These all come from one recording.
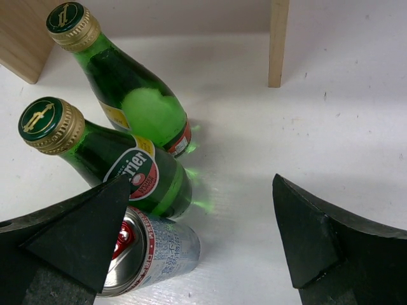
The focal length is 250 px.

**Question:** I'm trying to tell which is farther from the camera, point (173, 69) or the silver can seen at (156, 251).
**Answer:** point (173, 69)

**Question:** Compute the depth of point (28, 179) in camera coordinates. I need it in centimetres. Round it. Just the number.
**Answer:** 34

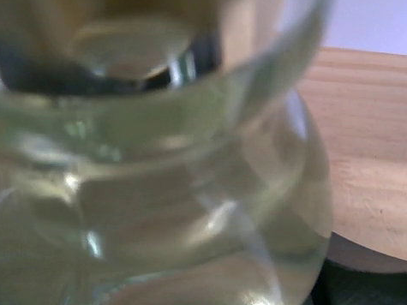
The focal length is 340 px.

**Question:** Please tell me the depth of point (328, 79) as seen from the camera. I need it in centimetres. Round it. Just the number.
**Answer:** 24

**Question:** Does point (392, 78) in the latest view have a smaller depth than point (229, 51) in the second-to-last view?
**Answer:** yes

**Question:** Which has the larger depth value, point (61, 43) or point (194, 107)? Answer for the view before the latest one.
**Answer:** point (194, 107)

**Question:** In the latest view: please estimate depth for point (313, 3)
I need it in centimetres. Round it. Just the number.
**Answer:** 24

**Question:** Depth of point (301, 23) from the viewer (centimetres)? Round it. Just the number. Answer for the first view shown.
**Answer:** 34

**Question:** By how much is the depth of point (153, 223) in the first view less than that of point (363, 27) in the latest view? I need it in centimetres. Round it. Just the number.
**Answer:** 8

